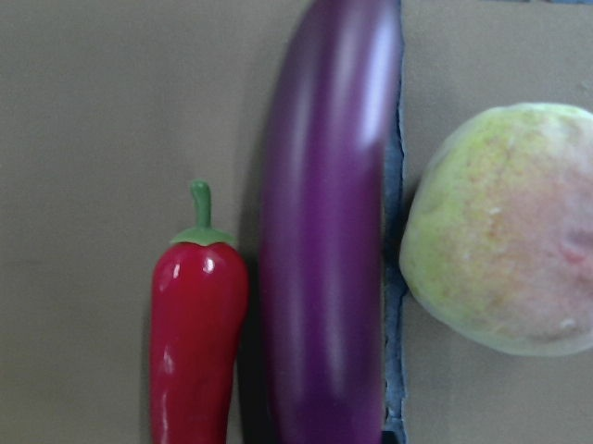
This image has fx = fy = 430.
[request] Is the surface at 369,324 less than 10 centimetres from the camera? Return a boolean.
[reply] false
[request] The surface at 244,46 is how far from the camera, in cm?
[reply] 17.5
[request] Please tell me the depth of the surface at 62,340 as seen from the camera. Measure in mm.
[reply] 164
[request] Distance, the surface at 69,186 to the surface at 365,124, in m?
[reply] 0.116
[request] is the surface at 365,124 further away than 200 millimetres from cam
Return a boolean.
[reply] false
